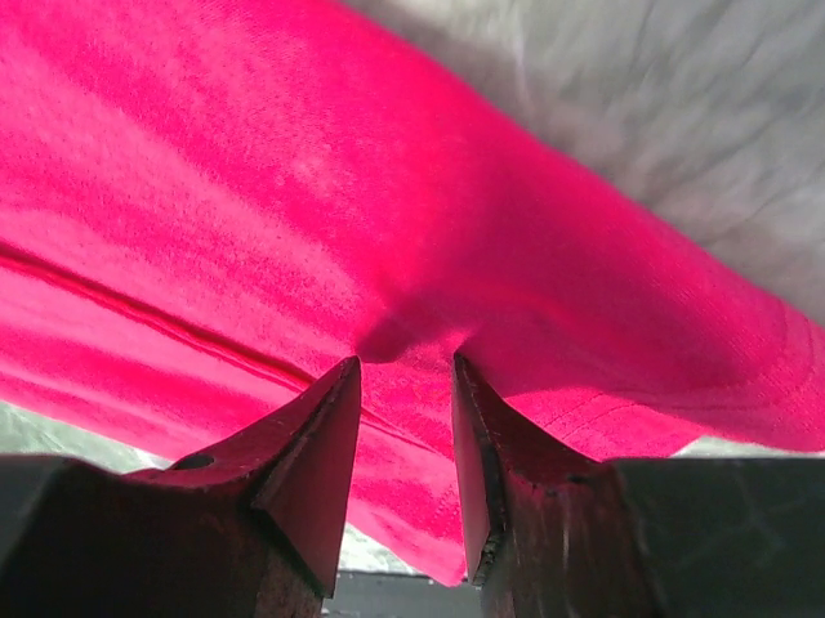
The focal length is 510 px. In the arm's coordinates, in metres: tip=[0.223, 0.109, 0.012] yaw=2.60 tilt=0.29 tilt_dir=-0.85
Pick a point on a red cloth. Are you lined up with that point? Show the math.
Red cloth: at (253, 193)
Where the gripper would land: (404, 369)
Gap right in the image ≈ -0.034 m
Gap up in the image ≈ 0.054 m
Image right, in the arm's axes = (cos(yaw), sin(yaw)) = (cos(2.60), sin(2.60)) = (-0.857, 0.516)
Image up, in the arm's axes = (-sin(yaw), cos(yaw)) = (-0.516, -0.857)
Move = gap right · image right + gap up · image up = -0.034 · (-0.857, 0.516) + 0.054 · (-0.516, -0.857) = (0.001, -0.064) m
Target = tip + move = (0.223, 0.109) + (0.001, -0.064) = (0.224, 0.045) m
Distance to move = √(0.001² + (-0.064)²) = 0.064 m
Lined up (within 0.02 m)? 0.064 ≥ 0.02, so no
